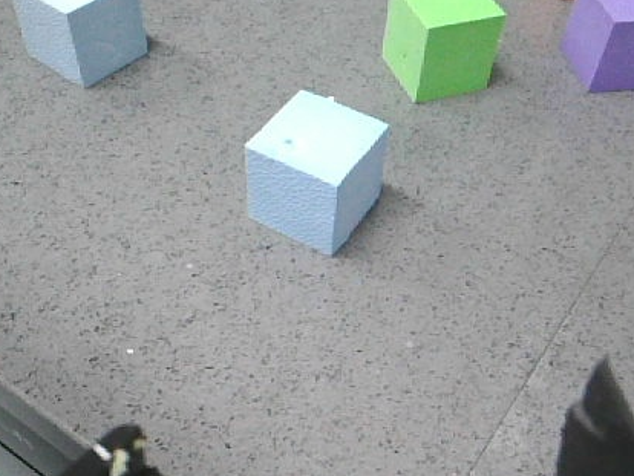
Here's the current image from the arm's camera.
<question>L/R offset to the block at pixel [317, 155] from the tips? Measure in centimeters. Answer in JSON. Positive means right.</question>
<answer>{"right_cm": -1.8}</answer>
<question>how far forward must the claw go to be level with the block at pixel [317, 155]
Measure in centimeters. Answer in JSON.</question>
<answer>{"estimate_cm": 31.0}</answer>
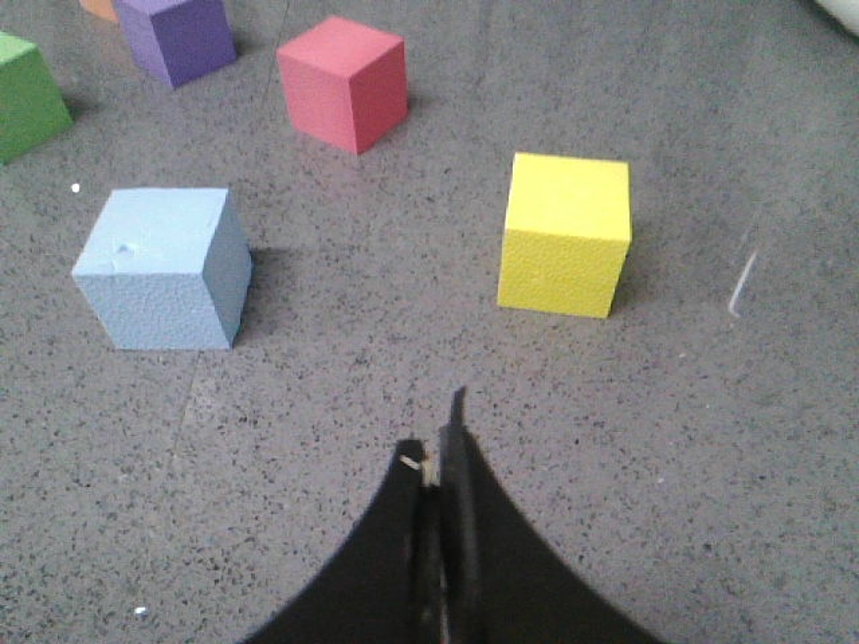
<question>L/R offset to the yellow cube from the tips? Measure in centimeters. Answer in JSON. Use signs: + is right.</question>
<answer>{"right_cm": 6.4}</answer>
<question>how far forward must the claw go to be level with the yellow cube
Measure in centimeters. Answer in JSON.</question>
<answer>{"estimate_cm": 21.2}</answer>
